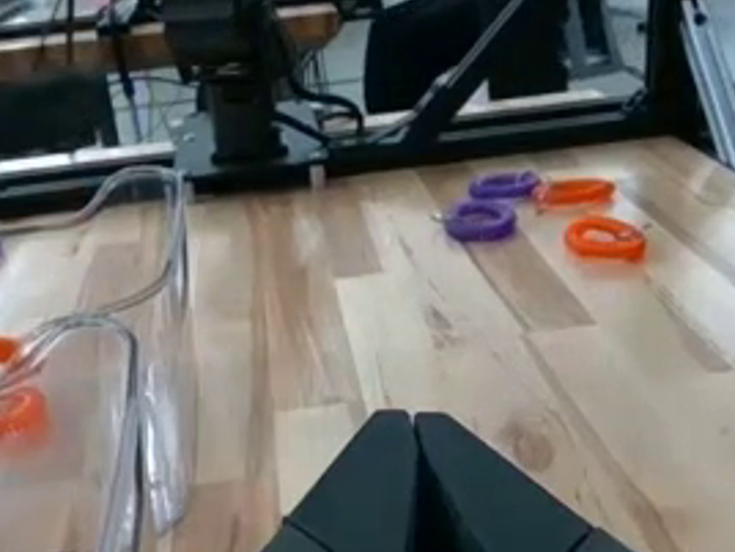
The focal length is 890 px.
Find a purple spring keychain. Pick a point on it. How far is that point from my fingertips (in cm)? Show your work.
Where the fingertips would meet: at (427, 461), depth ≈ 11.0 cm
Purple spring keychain: at (481, 218), depth ≈ 62.4 cm
Ahead = object depth - fingertip depth = 62.4 - 11.0 = 51.4 cm
Right of the fingertips ≈ 8.5 cm
Down from the fingertips ≈ -8.0 cm
Straight-line distance = √(ahead² + right² + down²) = √(51.4² + 8.5² + (-8.0)²) = 52.7 cm
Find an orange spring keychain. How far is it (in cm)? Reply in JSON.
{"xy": [12, 416], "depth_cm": 44.0}
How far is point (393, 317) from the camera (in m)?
0.506
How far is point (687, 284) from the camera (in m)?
0.506
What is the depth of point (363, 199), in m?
0.693
